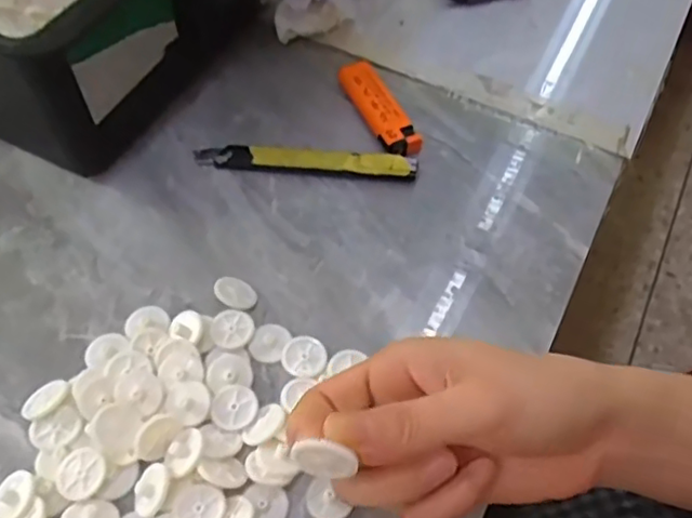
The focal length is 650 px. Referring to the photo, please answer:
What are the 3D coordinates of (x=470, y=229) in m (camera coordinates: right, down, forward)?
(0.073, -0.017, 0.378)

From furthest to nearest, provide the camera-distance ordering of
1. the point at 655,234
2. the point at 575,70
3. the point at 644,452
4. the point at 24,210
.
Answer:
the point at 655,234 → the point at 575,70 → the point at 24,210 → the point at 644,452

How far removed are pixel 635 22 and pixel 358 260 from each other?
0.964 feet

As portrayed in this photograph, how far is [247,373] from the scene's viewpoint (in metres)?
0.317

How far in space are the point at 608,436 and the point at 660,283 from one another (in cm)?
118.1

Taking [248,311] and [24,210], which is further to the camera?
[24,210]

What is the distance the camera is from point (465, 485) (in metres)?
0.239

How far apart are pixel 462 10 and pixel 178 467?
0.384m

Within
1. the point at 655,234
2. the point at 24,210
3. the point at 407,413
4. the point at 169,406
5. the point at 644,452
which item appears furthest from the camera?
the point at 655,234

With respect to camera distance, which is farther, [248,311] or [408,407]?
[248,311]

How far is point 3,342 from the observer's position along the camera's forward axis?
336mm

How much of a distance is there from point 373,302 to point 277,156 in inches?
4.46

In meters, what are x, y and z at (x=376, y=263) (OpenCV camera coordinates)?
(0.017, 0.002, 0.364)

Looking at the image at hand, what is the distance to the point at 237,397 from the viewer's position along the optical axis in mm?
309

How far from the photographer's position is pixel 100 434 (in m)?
0.288

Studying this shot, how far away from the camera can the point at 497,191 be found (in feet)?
1.292

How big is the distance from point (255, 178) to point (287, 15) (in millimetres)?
131

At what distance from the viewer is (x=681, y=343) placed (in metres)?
1.194

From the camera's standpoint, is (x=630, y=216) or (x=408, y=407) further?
(x=630, y=216)

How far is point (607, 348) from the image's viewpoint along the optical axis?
3.905ft

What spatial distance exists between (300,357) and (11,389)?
0.139 meters

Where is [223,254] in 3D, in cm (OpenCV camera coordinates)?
(-6.8, -0.2, 36.8)

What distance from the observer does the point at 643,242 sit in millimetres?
1355
